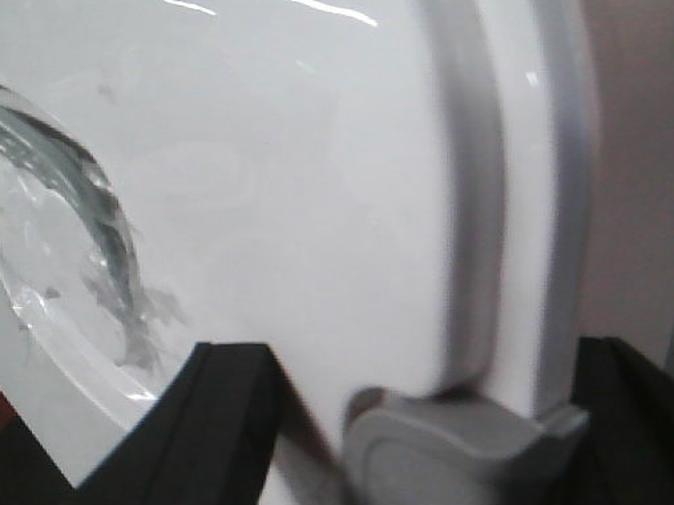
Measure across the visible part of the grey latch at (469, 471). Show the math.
Physical span ≈ 3.1 cm
Edge pixels: (347, 471), (561, 471)
Span in pixels = 561 - 347 = 214 px
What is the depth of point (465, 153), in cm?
8.0
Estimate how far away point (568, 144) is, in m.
0.08
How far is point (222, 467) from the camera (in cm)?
7.8
